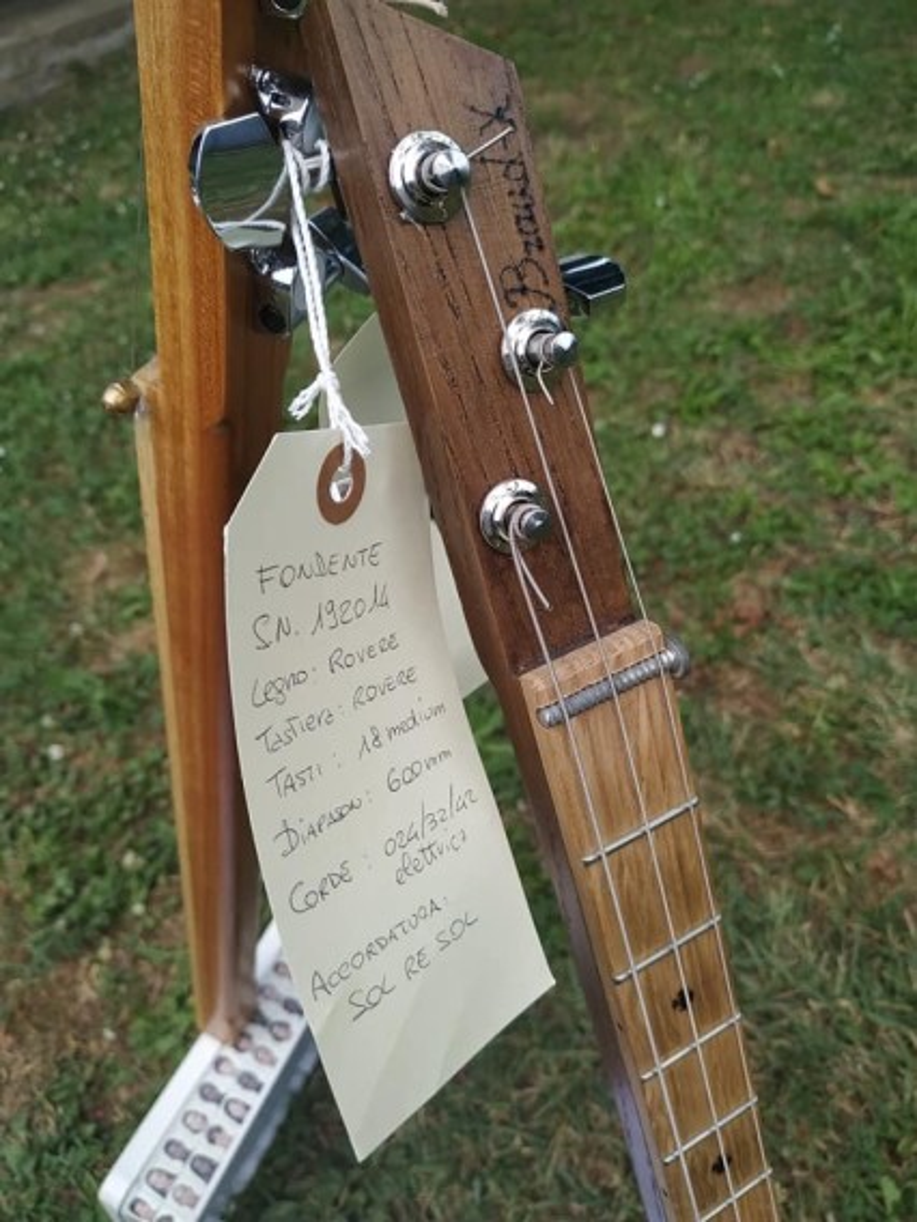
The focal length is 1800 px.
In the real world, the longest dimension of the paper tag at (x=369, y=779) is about 13.2 centimetres.
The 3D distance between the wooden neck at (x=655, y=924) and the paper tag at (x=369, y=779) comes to 6.4 centimetres.
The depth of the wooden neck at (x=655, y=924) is 35.9 centimetres.
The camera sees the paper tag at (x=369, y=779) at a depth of 35.2 centimetres.
